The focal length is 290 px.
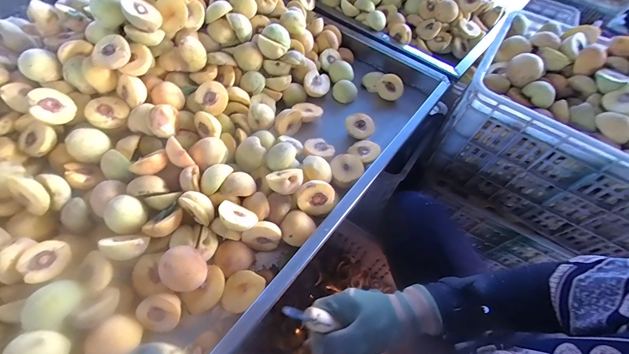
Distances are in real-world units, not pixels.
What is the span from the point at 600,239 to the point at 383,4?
775 mm

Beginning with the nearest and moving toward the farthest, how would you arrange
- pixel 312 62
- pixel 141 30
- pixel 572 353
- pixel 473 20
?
pixel 572 353 < pixel 141 30 < pixel 312 62 < pixel 473 20

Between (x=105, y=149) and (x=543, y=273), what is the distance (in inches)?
26.51

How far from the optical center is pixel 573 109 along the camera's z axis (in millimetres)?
542

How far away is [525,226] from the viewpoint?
683mm

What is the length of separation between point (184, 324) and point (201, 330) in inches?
1.14

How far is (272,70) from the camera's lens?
645 mm

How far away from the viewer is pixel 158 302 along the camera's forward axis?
394 mm

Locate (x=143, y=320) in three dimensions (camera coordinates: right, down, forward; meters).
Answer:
(-0.239, 0.201, 0.401)

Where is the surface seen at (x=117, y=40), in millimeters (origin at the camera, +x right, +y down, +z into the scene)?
(-335, -233, 489)

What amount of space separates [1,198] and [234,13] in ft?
1.68

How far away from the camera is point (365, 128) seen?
61.7cm

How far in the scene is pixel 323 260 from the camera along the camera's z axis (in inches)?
29.89

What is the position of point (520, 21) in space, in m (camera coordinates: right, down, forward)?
(0.474, -0.358, 0.659)

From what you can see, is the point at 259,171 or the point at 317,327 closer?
the point at 317,327

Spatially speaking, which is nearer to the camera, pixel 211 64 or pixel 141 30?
pixel 141 30

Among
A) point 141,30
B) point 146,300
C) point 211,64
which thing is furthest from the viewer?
point 211,64

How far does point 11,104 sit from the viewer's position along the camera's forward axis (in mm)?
470

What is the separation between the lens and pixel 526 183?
1.990 ft

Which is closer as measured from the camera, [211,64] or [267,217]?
[267,217]

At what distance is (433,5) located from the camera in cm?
78.4

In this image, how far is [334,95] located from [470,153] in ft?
1.12

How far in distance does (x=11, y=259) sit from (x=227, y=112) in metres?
0.40
